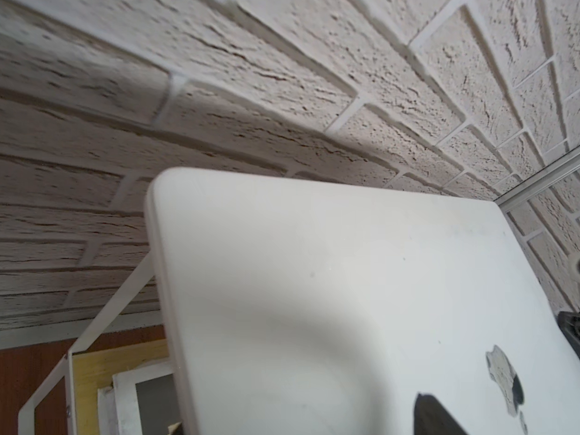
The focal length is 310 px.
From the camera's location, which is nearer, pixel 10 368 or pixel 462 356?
pixel 462 356

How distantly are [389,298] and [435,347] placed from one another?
0.094 ft

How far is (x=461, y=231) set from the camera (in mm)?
186

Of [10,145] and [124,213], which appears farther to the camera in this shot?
[124,213]

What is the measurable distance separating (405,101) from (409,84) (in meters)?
0.020

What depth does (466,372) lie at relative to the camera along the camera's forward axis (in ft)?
0.412

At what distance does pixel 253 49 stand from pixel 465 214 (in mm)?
168

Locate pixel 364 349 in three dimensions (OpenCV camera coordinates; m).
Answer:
(0.024, 0.040, 0.098)

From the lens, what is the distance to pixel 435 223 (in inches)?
6.69

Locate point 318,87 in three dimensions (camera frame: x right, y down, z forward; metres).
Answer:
(0.022, -0.091, 0.237)

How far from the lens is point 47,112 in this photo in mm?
190

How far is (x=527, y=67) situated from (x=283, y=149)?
0.268 m

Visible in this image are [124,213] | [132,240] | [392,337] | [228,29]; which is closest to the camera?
[392,337]

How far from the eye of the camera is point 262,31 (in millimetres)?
189

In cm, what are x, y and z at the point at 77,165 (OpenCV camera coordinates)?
(-14.2, -3.2, 22.8)

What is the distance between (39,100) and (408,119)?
0.285 meters

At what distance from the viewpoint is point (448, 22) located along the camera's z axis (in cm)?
22.5

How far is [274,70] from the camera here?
0.213 meters

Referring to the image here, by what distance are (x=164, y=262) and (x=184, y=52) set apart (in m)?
0.150

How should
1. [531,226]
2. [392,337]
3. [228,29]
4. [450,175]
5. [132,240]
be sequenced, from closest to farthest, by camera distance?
[392,337], [228,29], [132,240], [450,175], [531,226]

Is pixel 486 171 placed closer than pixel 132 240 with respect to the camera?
No

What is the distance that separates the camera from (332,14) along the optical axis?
0.632 ft

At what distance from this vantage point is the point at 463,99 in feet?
1.026
